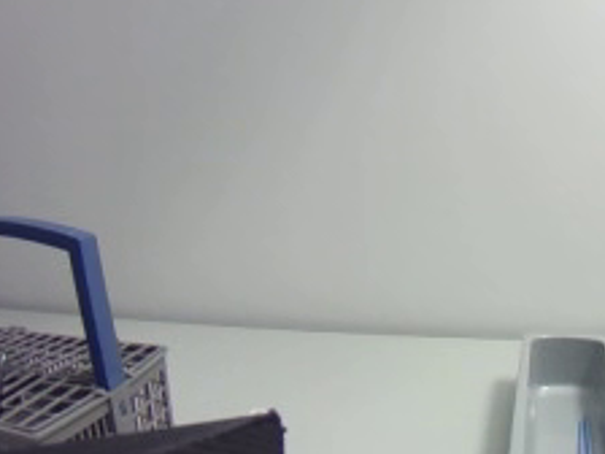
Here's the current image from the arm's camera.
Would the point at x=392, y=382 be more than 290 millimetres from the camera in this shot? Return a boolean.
true
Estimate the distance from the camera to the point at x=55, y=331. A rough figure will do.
882 millimetres
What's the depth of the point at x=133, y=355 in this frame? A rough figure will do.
401 millimetres
